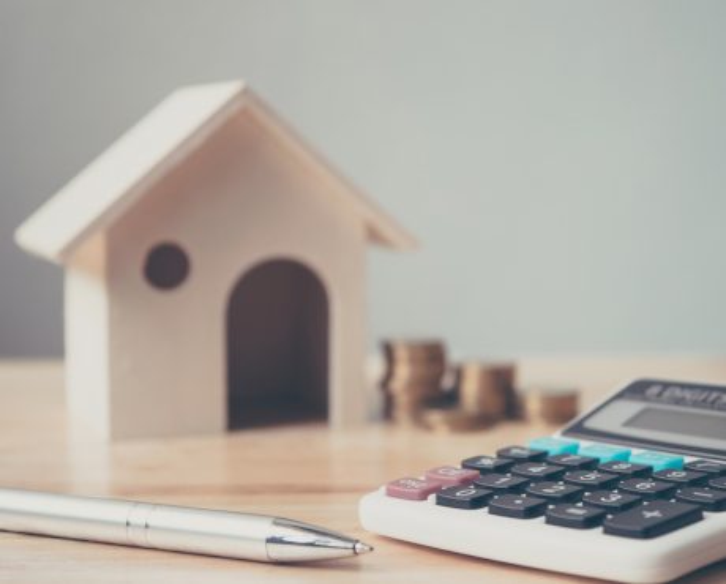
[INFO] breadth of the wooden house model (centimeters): 12.0
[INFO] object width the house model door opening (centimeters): 3.6
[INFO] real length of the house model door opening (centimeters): 5.9
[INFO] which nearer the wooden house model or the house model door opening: wooden house model
